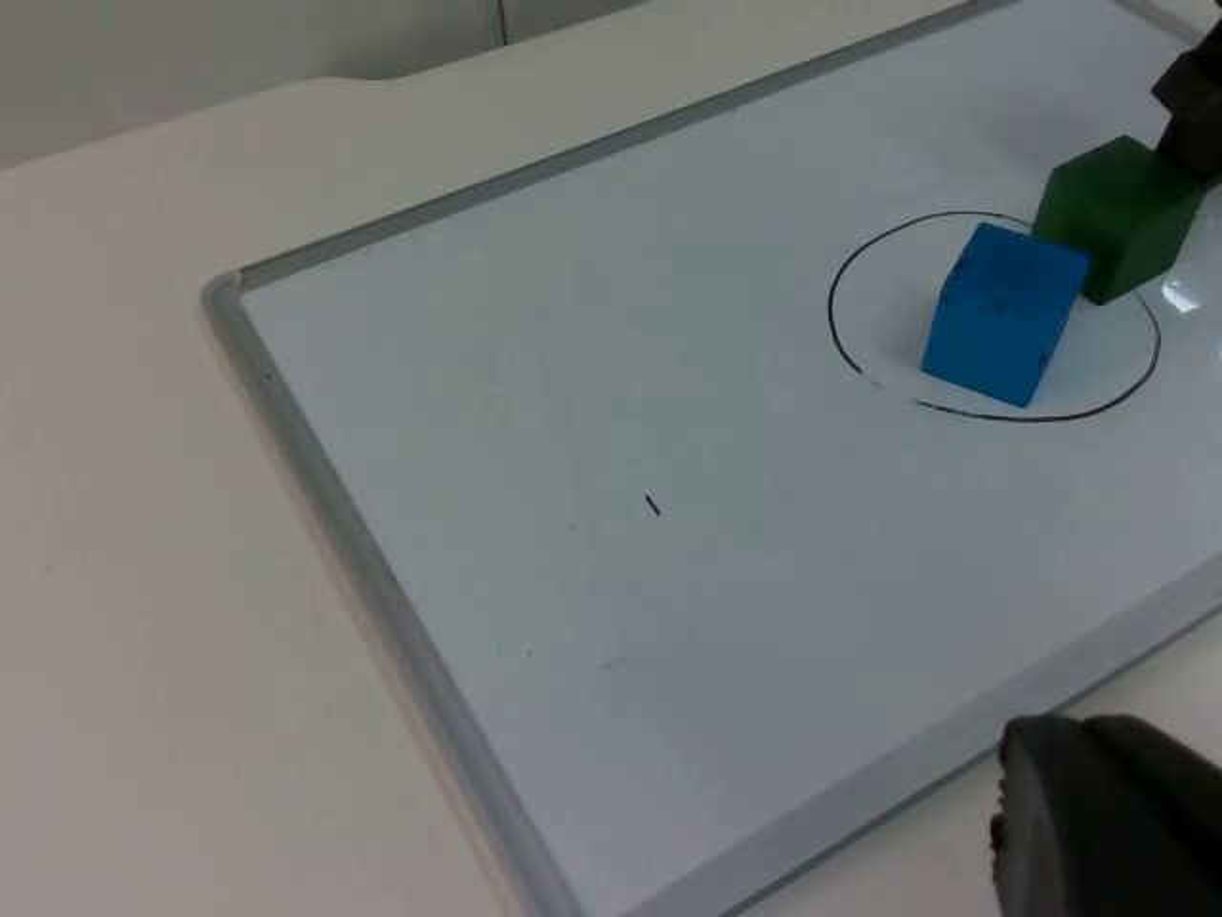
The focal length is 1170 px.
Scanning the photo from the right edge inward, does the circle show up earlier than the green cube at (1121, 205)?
no
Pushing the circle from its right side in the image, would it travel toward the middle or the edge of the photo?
the middle
